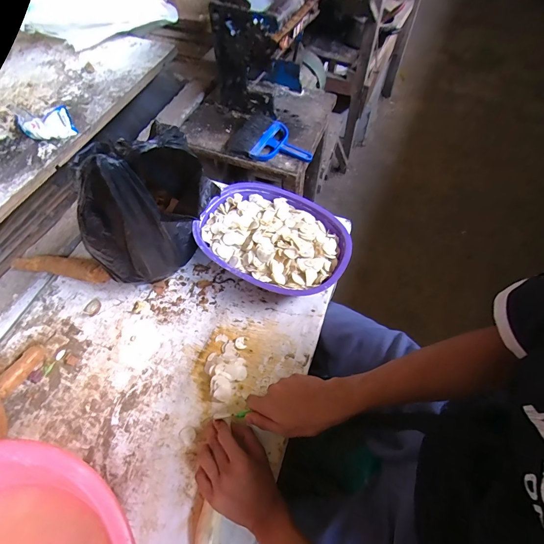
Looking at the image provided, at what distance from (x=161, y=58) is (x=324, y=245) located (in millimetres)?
889

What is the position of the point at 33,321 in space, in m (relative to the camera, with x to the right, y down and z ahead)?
(-0.458, 0.094, 0.588)

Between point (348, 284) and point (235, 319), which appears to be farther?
point (348, 284)

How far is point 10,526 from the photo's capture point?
0.409 metres

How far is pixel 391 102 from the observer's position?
181.1 centimetres

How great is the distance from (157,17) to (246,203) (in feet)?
2.781

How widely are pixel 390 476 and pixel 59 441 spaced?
506 mm

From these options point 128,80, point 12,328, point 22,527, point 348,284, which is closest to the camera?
point 22,527

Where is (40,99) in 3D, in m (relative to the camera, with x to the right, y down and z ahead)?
(-0.677, -0.505, 0.899)

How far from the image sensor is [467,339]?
37.0cm

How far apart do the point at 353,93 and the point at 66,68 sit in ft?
3.376

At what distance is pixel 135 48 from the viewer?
1040 mm

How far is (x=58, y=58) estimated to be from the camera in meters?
1.007

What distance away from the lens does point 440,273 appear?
4.341 ft

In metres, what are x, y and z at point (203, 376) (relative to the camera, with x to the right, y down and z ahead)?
(-0.117, 0.178, 0.522)

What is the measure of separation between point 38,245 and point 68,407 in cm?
35.9

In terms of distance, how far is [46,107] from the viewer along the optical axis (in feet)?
2.882

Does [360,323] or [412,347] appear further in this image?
[360,323]

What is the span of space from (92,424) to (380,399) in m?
0.450

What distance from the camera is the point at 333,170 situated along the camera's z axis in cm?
160.3

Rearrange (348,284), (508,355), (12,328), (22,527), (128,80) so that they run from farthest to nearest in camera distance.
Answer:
(348,284) > (128,80) > (12,328) > (22,527) > (508,355)

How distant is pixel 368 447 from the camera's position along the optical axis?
1.648 ft

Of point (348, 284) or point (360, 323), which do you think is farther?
point (348, 284)
